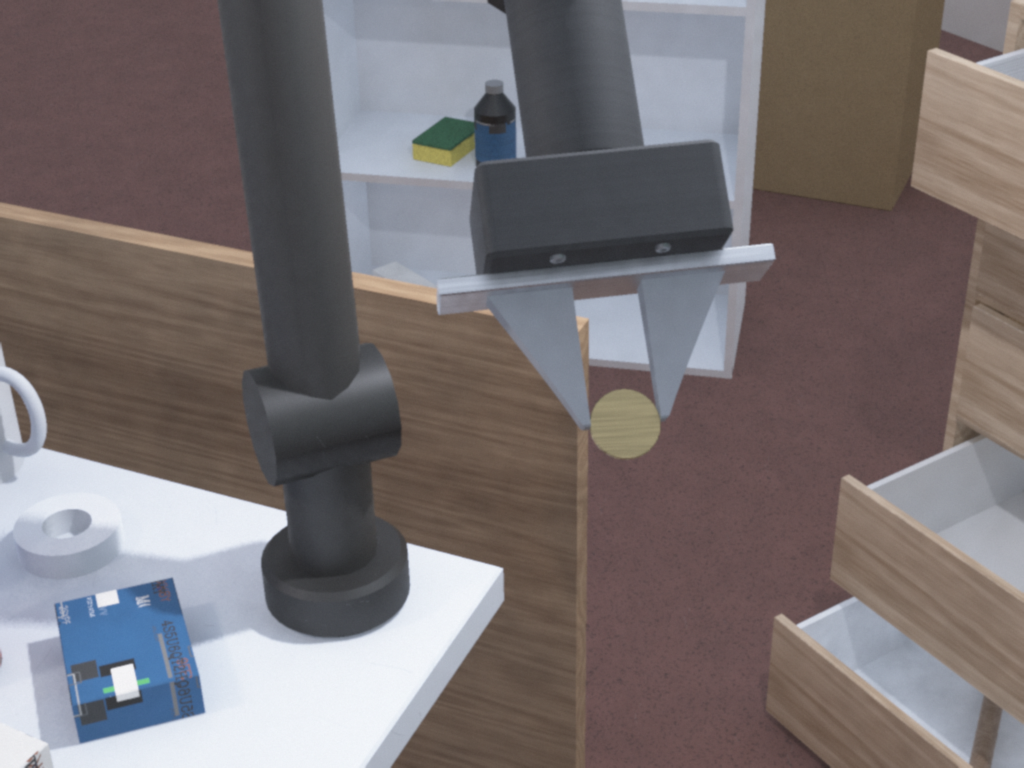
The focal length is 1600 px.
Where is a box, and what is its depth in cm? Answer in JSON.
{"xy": [128, 660], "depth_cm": 90.9}
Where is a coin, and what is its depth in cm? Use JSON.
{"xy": [625, 424], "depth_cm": 51.6}
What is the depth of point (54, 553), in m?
1.013
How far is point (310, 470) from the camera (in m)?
0.911
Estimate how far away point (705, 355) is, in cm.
268.1
